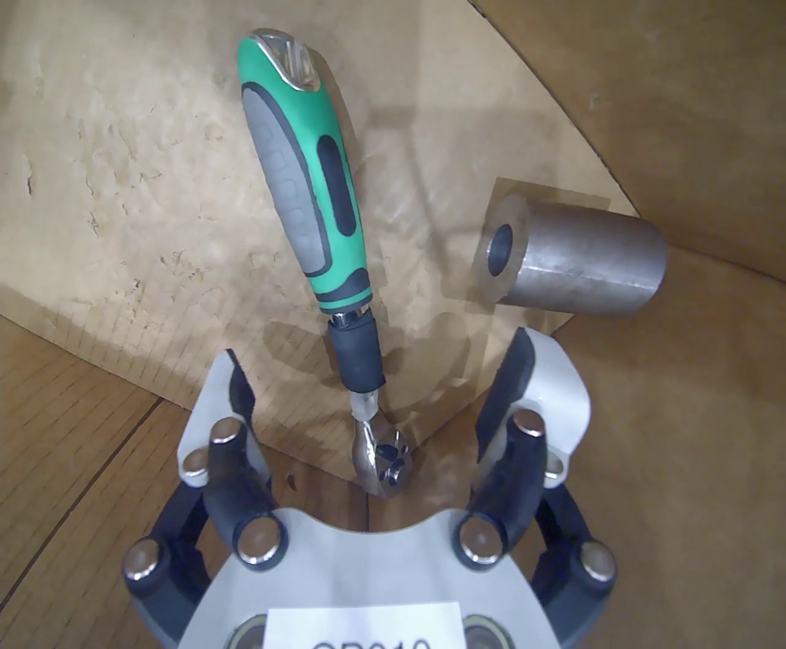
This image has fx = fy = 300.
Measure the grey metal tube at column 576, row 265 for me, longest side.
6.6 cm

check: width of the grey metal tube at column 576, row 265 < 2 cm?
nope

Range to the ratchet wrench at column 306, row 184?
8.9 cm

